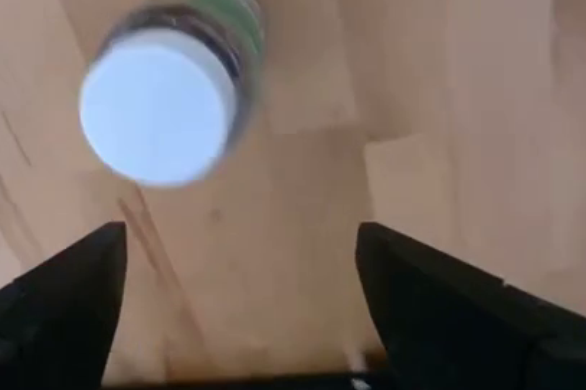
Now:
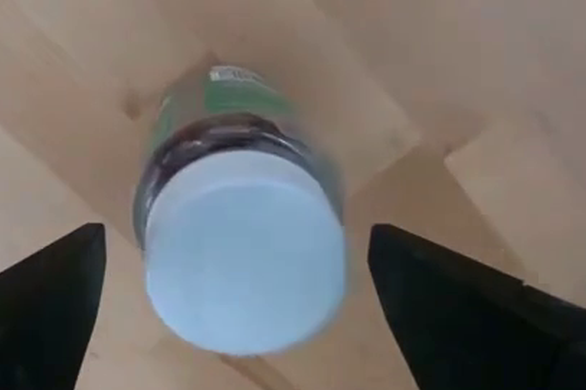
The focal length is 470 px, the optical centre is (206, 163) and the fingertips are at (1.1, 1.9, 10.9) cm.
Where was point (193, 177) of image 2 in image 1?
[150, 37]
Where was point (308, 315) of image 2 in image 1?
[182, 169]
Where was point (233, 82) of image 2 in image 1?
out of view
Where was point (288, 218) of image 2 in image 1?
[196, 95]
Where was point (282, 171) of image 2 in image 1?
[208, 64]
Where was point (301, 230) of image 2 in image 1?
[200, 108]
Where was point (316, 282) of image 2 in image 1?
[194, 147]
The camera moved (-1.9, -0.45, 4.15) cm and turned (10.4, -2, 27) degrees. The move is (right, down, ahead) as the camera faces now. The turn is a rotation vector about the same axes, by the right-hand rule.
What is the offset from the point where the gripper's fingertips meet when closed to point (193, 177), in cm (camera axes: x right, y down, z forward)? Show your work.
In image 1: (150, 37)
Lens distortion: small
With the camera's turn undone = (150, 37) rotated by (-10.4, 2, -27) degrees = (137, 156)
Shift in x = 137 − 193 = -56 px
Pixels from centre = 137 − 206 = -69 px
Depth = (focal length × move right − pixels from centre × move ahead) / shift = (470 × (-1.9) − (-69) × 4.15) / (-56) = (-893 − (-286.35)) / (-56) = -606.65 / (-56) = 10.8 cm
Right of the camera = (x − centre x) × depth / focal length = (193 − 206) × 10.8 / 470 = -0.3 cm
Down from the camera = (y − centre y) × depth / focal length = (177 − 163) × 10.8 / 470 = 0.3 cm
Offset = (right, down, depth) − fingertips = (-0.3, 0.3, 10.8) − (1.1, 1.9, 10.9) = (-1.4, -1.6, -0.1) cm
Would closing now pinch that exact spot? maybe
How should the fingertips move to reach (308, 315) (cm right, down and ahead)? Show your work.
In image 1: (182, 169)
Lens distortion: small
With the camera's turn undone = (182, 169) rotated by (-10.4, 2, -27) degrees = (223, 259)
Shift in x = 223 − 308 = -85 px
Pixels from centre = 223 − 206 = 17 px
Depth = (focal length × move right − pixels from centre × move ahead) / shift = (470 × (-1.9) − 17 × 4.15) / (-85) = (-893 − 70.55) / (-85) = -963.55 / (-85) = 11.3 cm
Right of the camera = (x − centre x) × depth / focal length = (308 − 206) × 11.3 / 470 = 2.5 cm
Down from the camera = (y − centre y) × depth / focal length = (315 − 163) × 11.3 / 470 = 3.7 cm
Offset = (right, down, depth) − fingertips = (2.5, 3.7, 11.3) − (1.1, 1.9, 10.9) = (1.4, 1.8, 0.4) cm
Would closing now pinch that exact spot? no
